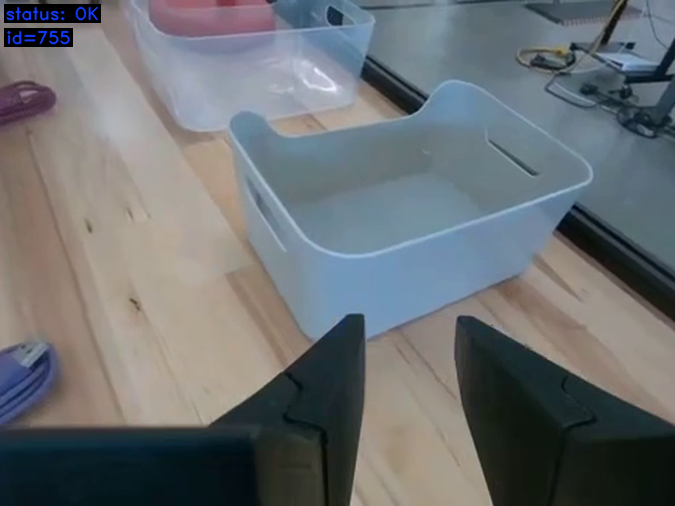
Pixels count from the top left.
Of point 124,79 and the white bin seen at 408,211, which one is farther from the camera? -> Point 124,79.
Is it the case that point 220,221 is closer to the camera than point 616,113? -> Yes.
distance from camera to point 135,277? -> 11.0 inches.
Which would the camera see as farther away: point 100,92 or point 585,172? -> Point 100,92.
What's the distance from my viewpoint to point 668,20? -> 125.5 inches.
